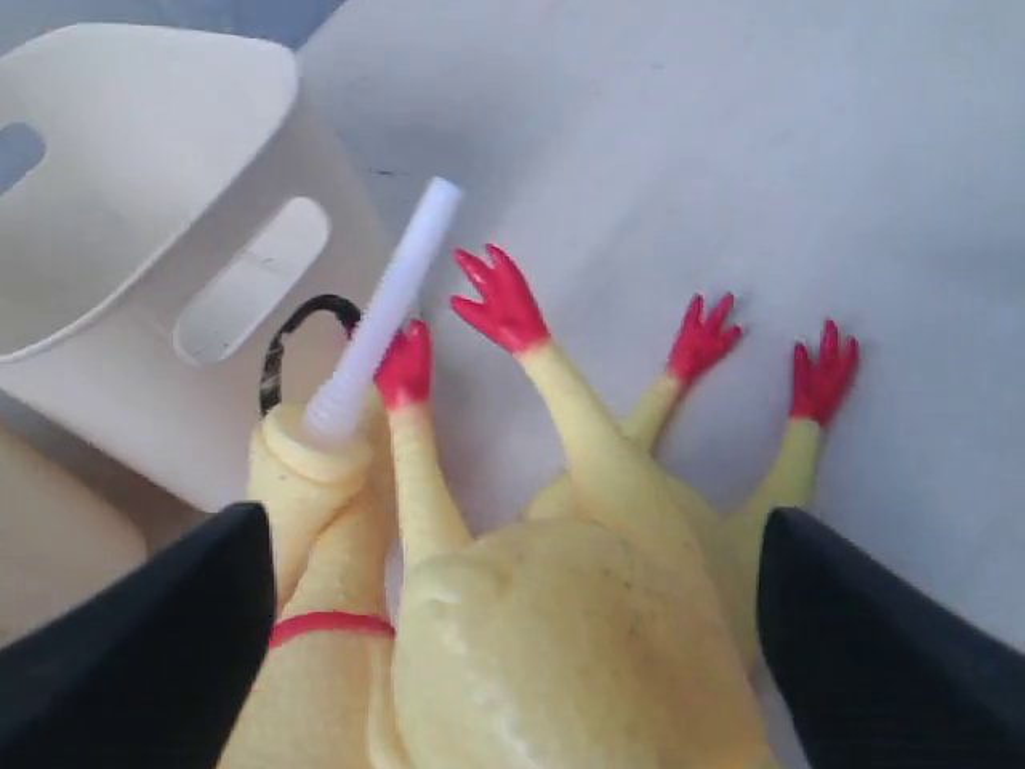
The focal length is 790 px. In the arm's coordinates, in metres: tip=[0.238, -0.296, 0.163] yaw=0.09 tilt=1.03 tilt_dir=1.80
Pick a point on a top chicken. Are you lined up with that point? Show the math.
Top chicken: at (577, 577)
Where the gripper would land, going straight down: (574, 653)
Error right in the image ≈ 0.000 m
Error up in the image ≈ 0.016 m
Image right, in the arm's axes = (cos(yaw), sin(yaw)) = (cos(0.09), sin(0.09)) = (0.996, 0.090)
Image up, in the arm's axes = (-sin(yaw), cos(yaw)) = (-0.090, 0.996)
Move = error right × image right + error up × image up = 0.000 × (0.996, 0.090) + 0.016 × (-0.090, 0.996) = (-0.001, 0.016) m
New position = tip + move = (0.238, -0.296) + (-0.001, 0.016) = (0.237, -0.280) m
Length of the move = √((-0.001)² + 0.016²) = 0.016 m
Lined up (within 0.02 m)? 0.016 < 0.02, so yes
